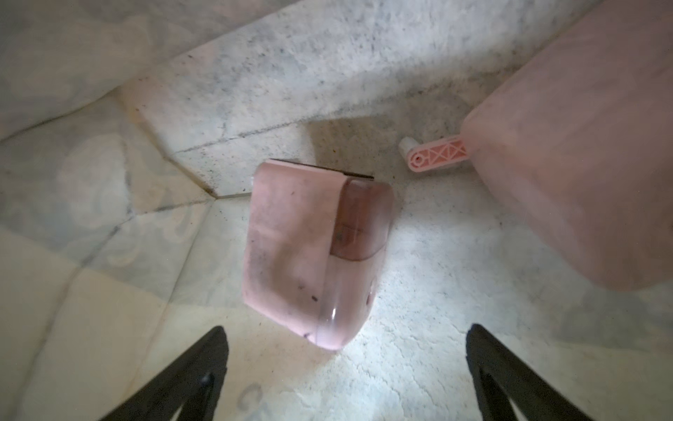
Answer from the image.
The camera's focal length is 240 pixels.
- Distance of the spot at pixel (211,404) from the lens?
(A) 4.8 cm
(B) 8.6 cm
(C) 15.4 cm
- (B) 8.6 cm
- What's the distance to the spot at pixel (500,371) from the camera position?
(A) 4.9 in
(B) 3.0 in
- (B) 3.0 in
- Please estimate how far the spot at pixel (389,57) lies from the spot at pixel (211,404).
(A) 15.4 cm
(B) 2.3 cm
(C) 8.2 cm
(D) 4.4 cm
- (A) 15.4 cm
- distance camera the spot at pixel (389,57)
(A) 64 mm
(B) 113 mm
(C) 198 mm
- (B) 113 mm
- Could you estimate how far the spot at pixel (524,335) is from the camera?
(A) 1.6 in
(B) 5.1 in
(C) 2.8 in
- (B) 5.1 in
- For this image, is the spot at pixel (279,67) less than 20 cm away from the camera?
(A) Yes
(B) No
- (A) Yes
